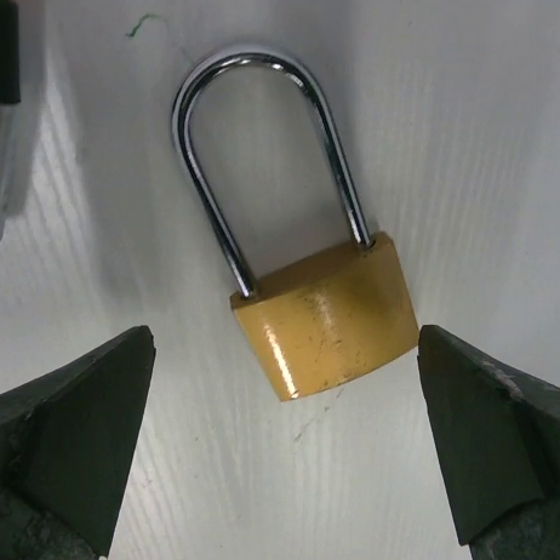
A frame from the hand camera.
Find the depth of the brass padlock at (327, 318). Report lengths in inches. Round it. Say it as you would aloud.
Six inches.
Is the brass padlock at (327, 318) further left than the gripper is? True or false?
False.
